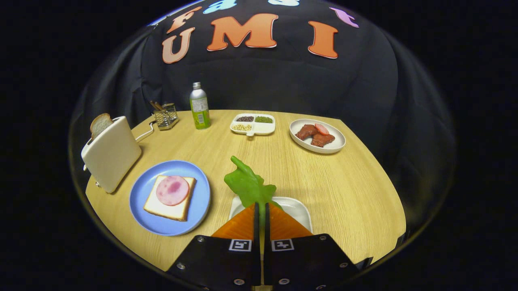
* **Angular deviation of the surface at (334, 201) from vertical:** 90 deg
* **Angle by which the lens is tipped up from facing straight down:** 52 deg
